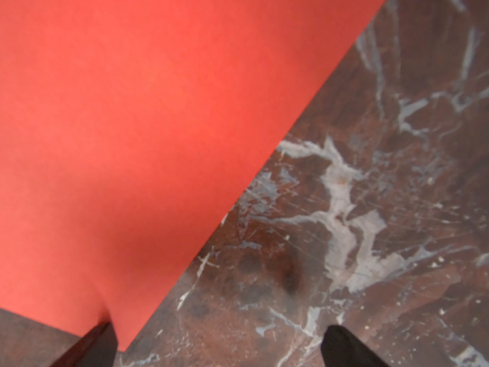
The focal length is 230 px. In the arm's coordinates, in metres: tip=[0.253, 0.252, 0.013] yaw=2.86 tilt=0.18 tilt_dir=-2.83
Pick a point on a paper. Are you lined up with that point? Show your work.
Paper: at (94, 136)
Going straight down, the gripper lands at: (216, 319)
Gap right in the picture ≈ -0.037 m
Gap up in the picture ≈ 0.073 m
Picture right, in the arm's axes = (cos(yaw), sin(yaw)) = (cos(2.86), sin(2.86)) = (-0.961, 0.278)
Picture up, in the arm's axes = (-sin(yaw), cos(yaw)) = (-0.278, -0.961)
Move = gap right × picture right + gap up × picture up = -0.037 × (-0.961, 0.278) + 0.073 × (-0.278, -0.961) = (0.015, -0.080) m
New position = tip + move = (0.253, 0.252) + (0.015, -0.080) = (0.268, 0.172) m
Length of the move = √(0.015² + (-0.080)²) = 0.081 m
Lined up (within 0.02 m)? 0.081 ≥ 0.02, so no
